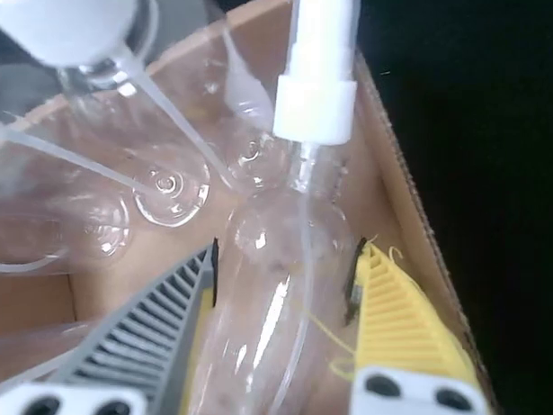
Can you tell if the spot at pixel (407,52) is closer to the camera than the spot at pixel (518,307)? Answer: no
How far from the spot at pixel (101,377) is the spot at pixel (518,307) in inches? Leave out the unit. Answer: 5.3
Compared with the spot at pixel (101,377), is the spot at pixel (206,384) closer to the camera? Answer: no
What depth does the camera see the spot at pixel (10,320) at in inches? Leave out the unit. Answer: 6.5
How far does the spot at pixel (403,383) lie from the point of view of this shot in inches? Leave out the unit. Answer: 2.9
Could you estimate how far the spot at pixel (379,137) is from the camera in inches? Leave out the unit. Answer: 5.2
